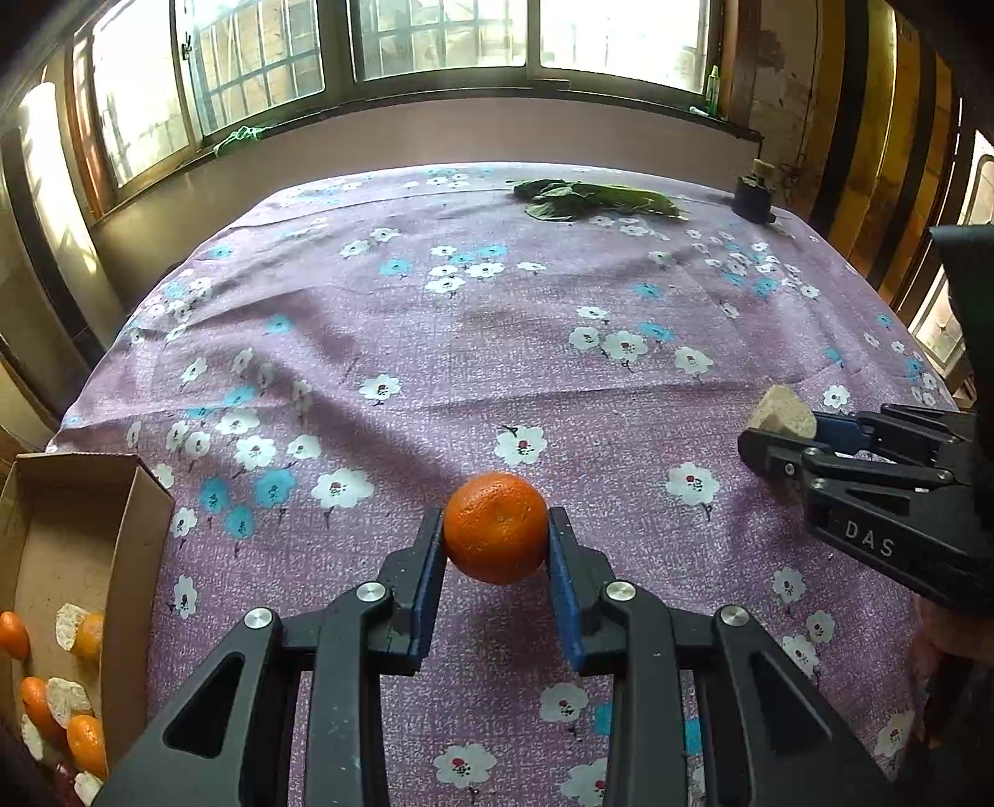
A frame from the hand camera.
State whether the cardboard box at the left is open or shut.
The cardboard box is open at the top.
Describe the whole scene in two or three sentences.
A black gripper holds a round orange fruit above a surface covered with a purple cloth patterned with white and blue flowers. A second black gripper on the right holds a pale, chunky piece, and a cardboard box on the left contains orange fruits and pale pieces. Green leaves lie toward the back, in front of a row of bright windows.
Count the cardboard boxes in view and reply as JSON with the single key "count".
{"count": 1}
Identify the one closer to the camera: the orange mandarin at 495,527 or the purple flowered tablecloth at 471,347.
the orange mandarin
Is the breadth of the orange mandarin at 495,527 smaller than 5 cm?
yes
